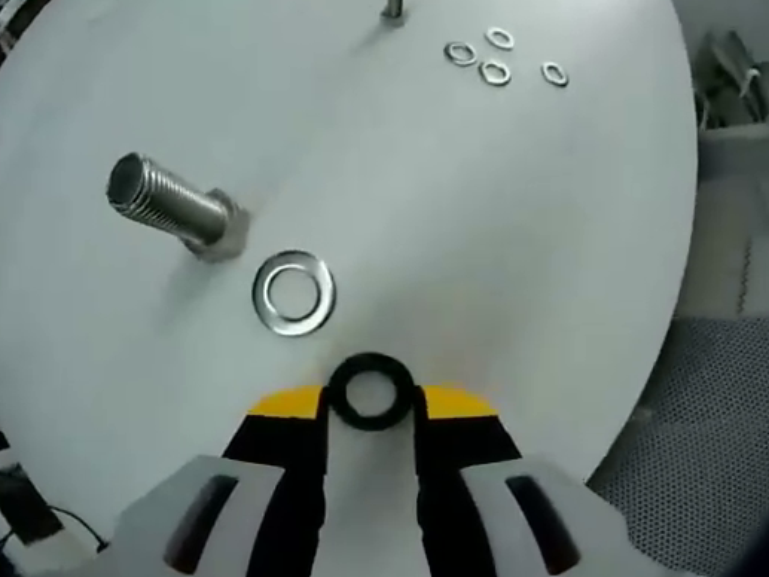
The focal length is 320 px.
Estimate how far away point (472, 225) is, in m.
0.141
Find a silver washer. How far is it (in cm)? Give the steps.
Location: (298, 260)
Edges: (294, 250), (294, 335)
Apparent span = 335 − 250 = 85 px
Real span ≈ 3.8 cm
Depth = focal length × real span ÷ apparent span = 320 × 3.8 ÷ 85 = 14.3 cm
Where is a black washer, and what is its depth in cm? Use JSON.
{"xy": [384, 365], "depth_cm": 12.7}
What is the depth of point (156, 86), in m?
0.162
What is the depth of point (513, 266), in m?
0.138
